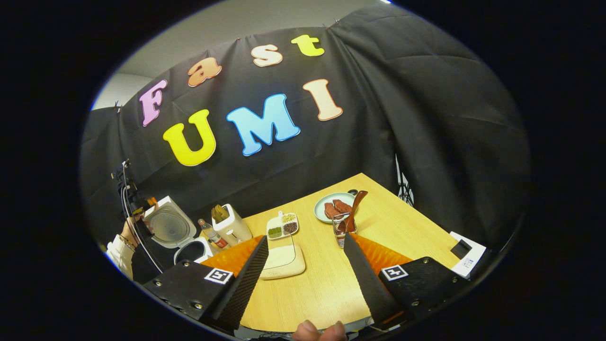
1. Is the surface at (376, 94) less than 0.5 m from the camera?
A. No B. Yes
A. No
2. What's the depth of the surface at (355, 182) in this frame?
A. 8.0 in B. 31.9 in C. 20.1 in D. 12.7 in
B. 31.9 in
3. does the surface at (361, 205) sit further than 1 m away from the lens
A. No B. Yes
A. No
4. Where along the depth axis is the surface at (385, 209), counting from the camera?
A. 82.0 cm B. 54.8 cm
B. 54.8 cm
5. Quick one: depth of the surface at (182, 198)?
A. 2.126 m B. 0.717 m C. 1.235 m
B. 0.717 m
